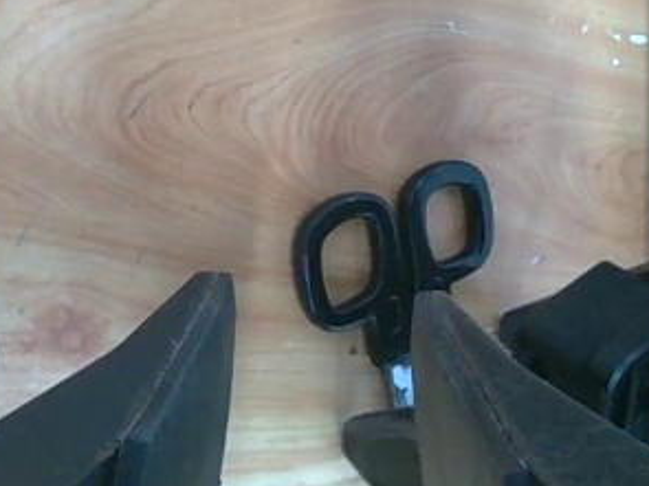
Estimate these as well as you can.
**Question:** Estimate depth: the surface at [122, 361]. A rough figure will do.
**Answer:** About 4 inches.

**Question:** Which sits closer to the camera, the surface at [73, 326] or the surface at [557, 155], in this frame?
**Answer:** The surface at [73, 326].

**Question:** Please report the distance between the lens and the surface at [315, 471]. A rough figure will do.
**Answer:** About 10 inches.

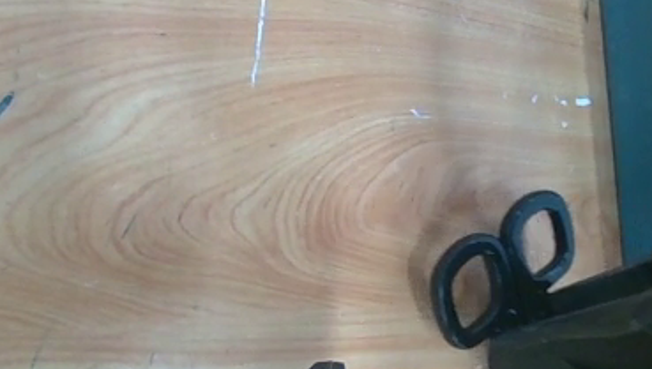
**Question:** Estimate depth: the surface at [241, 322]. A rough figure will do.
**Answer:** About 8 inches.

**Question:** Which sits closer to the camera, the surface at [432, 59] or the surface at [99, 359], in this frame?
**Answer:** The surface at [99, 359].

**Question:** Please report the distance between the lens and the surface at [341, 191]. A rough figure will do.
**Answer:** About 9 inches.

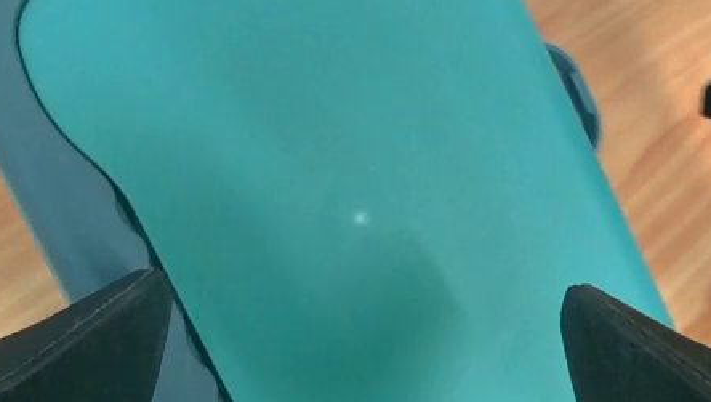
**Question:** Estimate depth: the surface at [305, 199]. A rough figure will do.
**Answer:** About 7 inches.

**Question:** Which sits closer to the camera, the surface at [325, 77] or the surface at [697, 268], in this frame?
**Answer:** The surface at [325, 77].

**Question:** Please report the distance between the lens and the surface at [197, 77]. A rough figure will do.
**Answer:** About 7 inches.

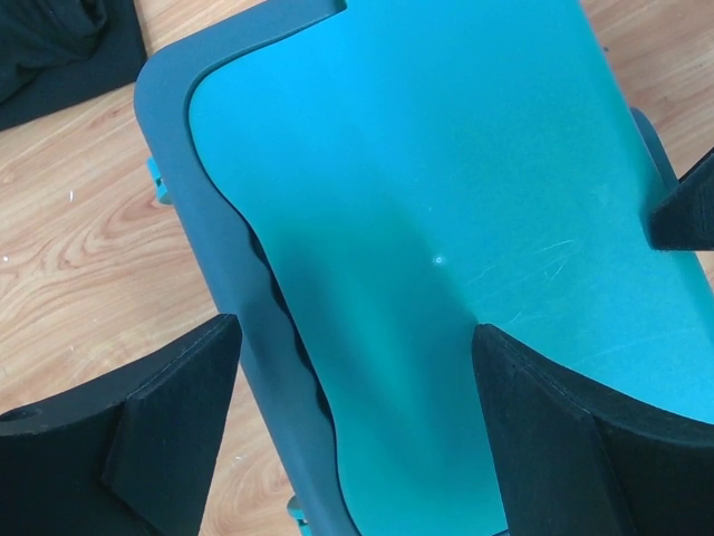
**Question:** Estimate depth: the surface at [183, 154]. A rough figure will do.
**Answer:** About 6 inches.

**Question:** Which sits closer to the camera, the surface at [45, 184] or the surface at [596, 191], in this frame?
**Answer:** The surface at [596, 191].

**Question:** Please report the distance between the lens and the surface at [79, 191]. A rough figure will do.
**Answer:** About 13 inches.

